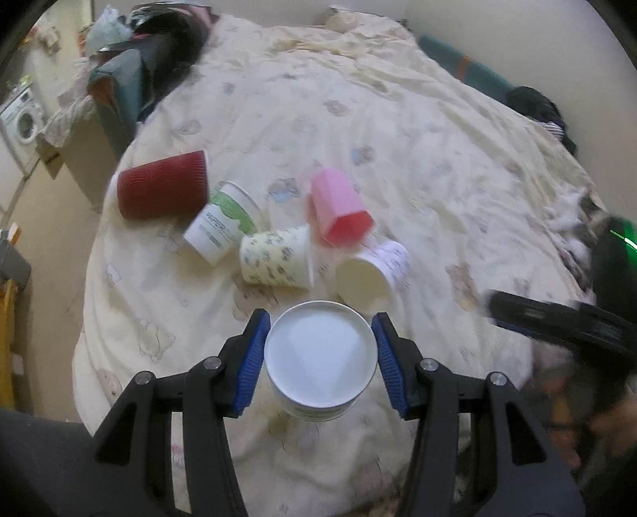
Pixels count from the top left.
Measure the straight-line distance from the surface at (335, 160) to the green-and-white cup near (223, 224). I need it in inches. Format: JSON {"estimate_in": 9.3}
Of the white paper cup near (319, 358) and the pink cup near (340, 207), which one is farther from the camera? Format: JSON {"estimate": "pink cup"}
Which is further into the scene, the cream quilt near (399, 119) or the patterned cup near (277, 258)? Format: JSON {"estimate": "cream quilt"}
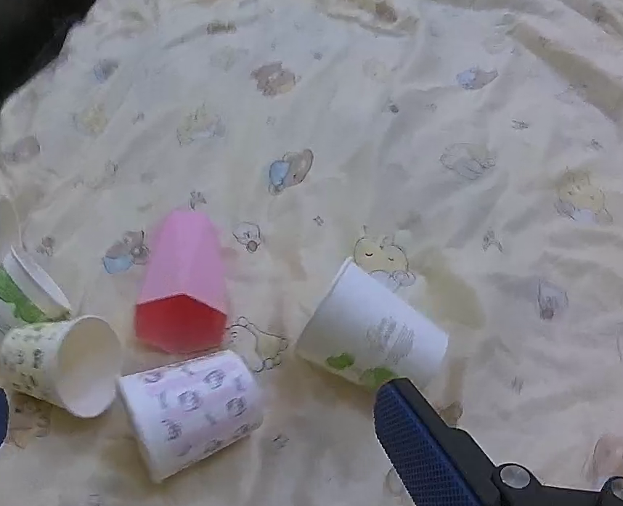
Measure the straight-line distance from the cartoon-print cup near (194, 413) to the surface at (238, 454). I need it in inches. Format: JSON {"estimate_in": 2.3}
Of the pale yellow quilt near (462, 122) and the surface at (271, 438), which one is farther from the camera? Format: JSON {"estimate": "pale yellow quilt near (462, 122)"}
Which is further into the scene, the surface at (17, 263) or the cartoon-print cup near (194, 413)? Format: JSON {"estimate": "surface at (17, 263)"}
